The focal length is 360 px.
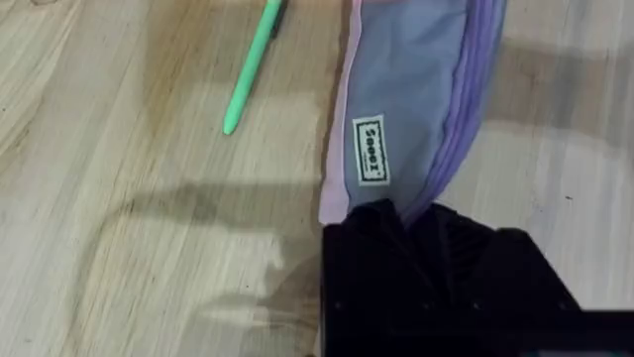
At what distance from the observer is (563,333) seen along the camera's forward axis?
0.300ft

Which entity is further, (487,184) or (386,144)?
(487,184)

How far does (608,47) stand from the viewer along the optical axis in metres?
0.307

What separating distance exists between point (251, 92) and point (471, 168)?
175mm

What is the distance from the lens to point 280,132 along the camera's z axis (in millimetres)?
261

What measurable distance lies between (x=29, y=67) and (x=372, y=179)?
0.243 metres

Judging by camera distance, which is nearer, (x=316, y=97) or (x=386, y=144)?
(x=386, y=144)

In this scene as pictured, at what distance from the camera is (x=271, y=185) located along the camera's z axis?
0.255 m

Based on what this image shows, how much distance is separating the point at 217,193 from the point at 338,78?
0.403 ft

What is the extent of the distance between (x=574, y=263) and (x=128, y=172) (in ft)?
1.097

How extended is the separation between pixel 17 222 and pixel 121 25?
0.491ft

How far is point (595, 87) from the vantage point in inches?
11.81

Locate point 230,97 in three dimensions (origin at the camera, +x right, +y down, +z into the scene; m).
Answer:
(-0.060, -0.061, 0.260)

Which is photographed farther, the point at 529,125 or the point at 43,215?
the point at 529,125

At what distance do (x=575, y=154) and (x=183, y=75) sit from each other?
0.309 metres

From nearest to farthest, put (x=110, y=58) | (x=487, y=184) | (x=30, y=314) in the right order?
(x=30, y=314)
(x=110, y=58)
(x=487, y=184)

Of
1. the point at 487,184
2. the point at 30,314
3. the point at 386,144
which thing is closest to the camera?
the point at 386,144

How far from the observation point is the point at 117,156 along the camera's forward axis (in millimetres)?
245

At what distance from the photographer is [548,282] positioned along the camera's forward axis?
0.113 meters

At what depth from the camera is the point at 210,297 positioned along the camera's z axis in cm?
24.0

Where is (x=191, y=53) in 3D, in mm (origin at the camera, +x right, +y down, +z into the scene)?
(-88, -93, 260)

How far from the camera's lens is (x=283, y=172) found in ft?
0.844

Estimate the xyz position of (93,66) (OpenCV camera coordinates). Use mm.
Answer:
(-153, -80, 250)
